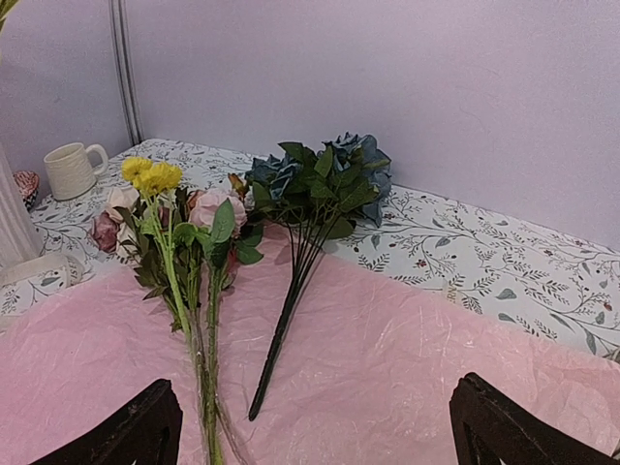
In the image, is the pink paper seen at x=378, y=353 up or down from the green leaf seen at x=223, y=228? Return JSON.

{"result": "down"}

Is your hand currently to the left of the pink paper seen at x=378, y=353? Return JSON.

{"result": true}

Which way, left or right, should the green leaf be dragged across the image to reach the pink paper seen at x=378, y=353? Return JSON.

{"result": "right"}

